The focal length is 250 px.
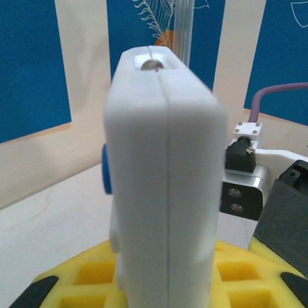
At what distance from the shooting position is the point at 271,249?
0.104 m

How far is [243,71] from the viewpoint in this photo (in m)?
0.703

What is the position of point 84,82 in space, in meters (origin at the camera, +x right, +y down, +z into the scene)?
(-0.163, -0.168, 0.599)

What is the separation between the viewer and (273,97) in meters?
0.671

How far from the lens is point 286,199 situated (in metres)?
0.116

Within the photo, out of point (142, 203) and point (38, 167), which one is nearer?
point (142, 203)

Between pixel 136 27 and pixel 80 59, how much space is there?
187 millimetres

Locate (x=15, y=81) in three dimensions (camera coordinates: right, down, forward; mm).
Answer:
(-265, -139, 490)

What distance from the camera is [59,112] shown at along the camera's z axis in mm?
580

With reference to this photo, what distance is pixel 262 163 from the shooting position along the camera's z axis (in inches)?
6.96

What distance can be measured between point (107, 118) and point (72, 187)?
59.7 centimetres

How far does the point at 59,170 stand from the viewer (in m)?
0.634

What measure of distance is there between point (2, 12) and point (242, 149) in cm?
47.6

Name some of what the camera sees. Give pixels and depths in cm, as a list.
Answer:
- remote control (165, 180): 4.4 cm

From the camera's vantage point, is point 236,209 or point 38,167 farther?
point 38,167

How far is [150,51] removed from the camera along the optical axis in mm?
70

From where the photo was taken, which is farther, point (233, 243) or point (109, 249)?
point (233, 243)

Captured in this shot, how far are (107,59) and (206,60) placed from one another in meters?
0.315
